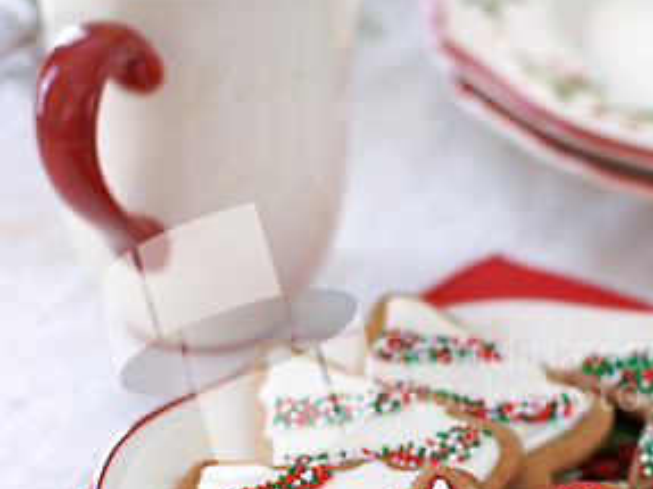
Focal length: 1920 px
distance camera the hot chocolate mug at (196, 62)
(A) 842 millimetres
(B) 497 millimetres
B
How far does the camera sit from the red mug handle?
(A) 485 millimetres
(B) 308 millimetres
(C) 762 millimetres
A
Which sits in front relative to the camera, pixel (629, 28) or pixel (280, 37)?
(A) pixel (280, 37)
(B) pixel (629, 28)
A
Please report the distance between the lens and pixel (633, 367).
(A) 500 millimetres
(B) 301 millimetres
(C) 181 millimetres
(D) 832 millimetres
A
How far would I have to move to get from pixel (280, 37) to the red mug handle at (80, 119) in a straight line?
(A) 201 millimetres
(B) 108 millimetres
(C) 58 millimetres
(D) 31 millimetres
C
